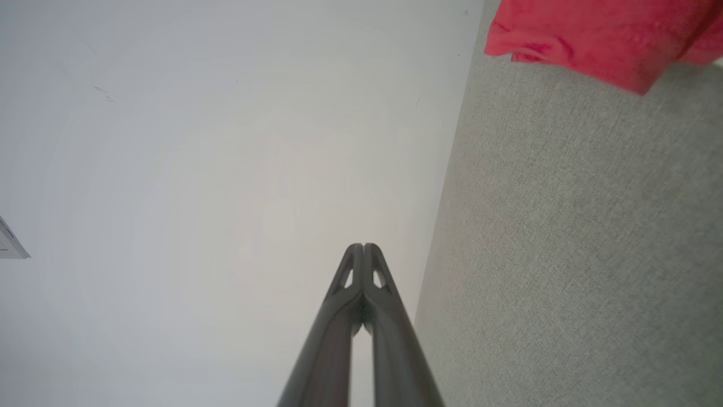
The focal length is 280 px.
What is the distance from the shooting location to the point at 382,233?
622mm

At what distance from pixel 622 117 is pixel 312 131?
0.474 metres

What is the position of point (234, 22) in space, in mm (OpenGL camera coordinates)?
(-207, 298, -452)

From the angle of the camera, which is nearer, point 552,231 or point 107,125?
point 552,231

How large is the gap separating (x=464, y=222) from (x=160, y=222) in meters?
0.611

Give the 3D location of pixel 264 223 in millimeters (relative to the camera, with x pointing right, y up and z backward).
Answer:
(-208, -44, -608)

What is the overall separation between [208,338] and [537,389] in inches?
31.15

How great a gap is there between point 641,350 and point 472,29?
0.528 meters

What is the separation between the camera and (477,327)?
0.888ft

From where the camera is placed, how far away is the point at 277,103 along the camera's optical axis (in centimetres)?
51.1

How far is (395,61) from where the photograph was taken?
498mm

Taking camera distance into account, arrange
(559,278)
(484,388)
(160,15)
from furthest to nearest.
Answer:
(160,15)
(484,388)
(559,278)

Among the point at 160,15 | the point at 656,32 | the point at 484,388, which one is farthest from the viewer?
the point at 160,15

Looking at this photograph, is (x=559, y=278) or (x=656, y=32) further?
(x=559, y=278)

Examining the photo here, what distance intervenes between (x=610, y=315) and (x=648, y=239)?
44 millimetres

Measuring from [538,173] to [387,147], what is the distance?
0.388 m

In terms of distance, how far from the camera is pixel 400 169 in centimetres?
57.0

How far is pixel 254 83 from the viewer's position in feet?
1.622

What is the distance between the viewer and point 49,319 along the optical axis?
65.6cm

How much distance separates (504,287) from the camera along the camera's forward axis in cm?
22.4

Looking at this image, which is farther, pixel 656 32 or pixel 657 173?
pixel 657 173

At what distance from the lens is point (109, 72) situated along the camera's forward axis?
0.468 metres

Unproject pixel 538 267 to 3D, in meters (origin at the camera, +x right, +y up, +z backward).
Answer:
(0.120, -0.044, -0.185)
